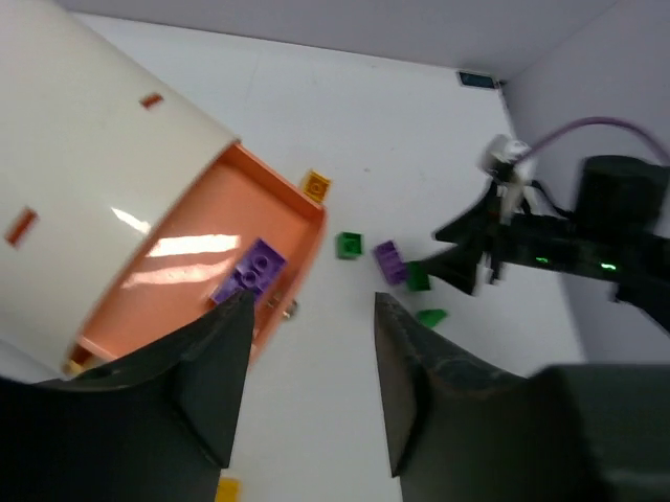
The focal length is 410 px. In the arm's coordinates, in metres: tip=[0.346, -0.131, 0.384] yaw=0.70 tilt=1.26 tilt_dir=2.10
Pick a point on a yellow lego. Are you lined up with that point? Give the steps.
Yellow lego: at (315, 183)
Going straight down, the gripper lands at: (172, 365)
Error right in the picture ≈ 0.148 m
Error up in the picture ≈ 0.241 m
Picture right, in the arm's axes = (cos(yaw), sin(yaw)) = (cos(0.70), sin(0.70)) = (0.765, 0.644)
Picture up, in the arm's axes = (-sin(yaw), cos(yaw)) = (-0.644, 0.765)
Move = error right × picture right + error up × picture up = 0.148 × (0.765, 0.644) + 0.241 × (-0.644, 0.765) = (-0.042, 0.280) m
Target = tip + move = (0.346, -0.131) + (-0.042, 0.280) = (0.304, 0.149) m
Length of the move = √((-0.042)² + 0.280²) = 0.283 m
Lined up (within 0.02 m)? 0.283 ≥ 0.02, so no
